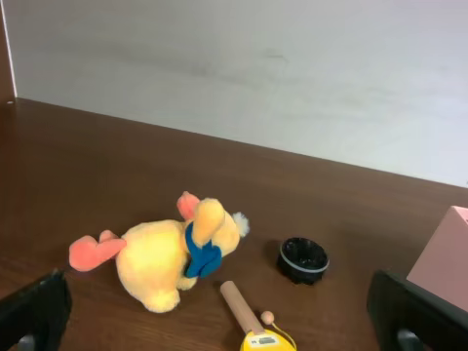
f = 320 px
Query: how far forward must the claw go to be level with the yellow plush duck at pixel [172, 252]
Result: Around 14.0 centimeters forward.
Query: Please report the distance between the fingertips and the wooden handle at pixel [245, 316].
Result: Estimated at 19.9 centimeters.
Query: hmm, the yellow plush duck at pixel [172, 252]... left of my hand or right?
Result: left
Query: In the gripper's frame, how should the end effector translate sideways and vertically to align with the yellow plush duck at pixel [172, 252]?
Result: It's 4.1 centimeters left and 10.2 centimeters down.
